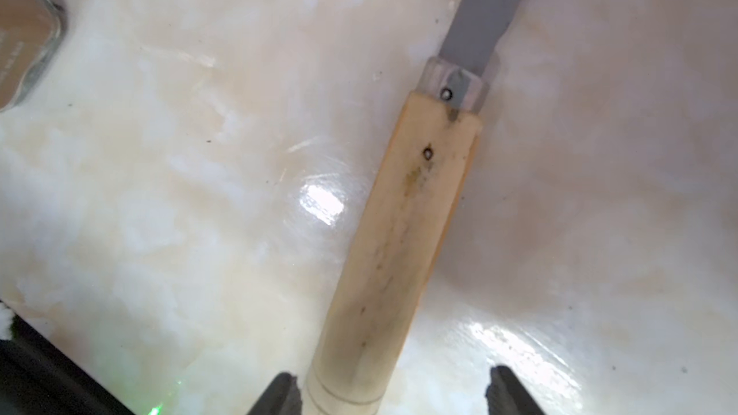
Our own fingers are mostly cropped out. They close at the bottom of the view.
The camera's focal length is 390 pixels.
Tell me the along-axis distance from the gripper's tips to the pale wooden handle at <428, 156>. roughly 2.1 cm
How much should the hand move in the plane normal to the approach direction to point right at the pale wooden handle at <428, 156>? right by 0.7 cm; up by 5.1 cm
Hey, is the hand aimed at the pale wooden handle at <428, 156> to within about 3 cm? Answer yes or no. no
